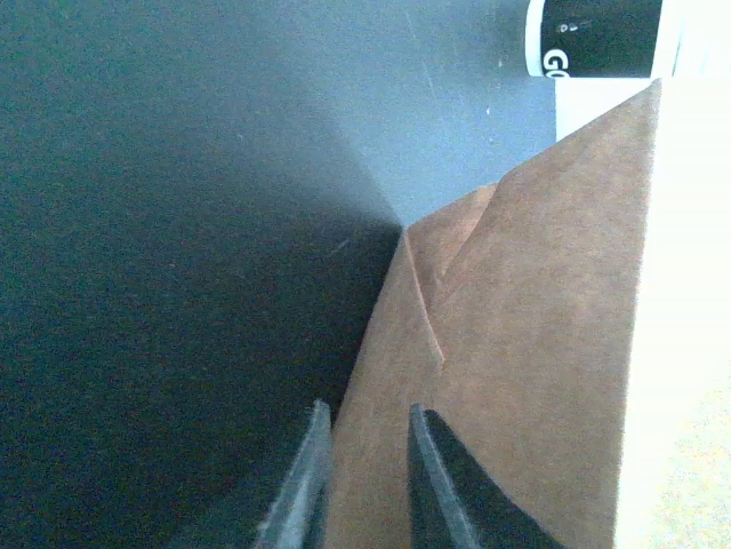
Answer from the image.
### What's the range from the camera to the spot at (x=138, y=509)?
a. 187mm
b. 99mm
b

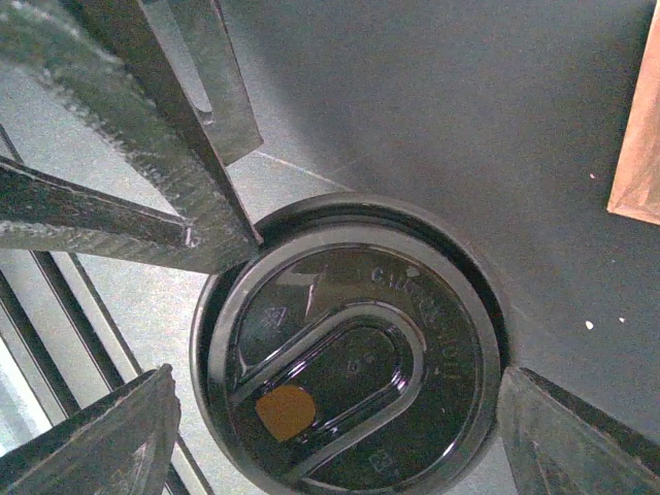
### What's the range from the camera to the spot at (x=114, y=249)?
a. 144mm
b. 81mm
b

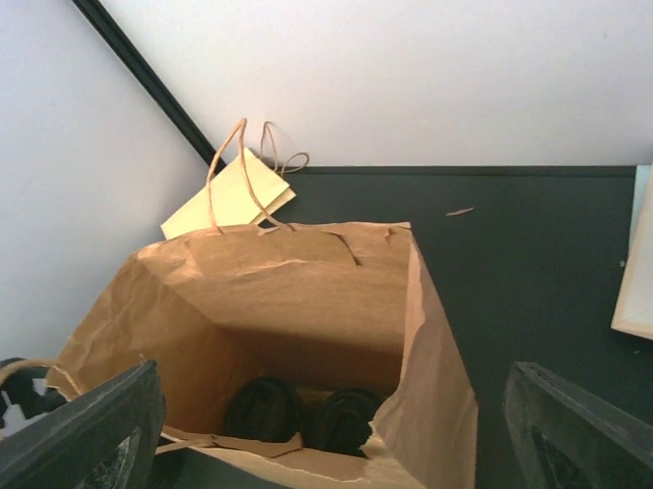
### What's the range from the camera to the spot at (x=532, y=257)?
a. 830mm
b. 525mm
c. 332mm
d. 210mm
b

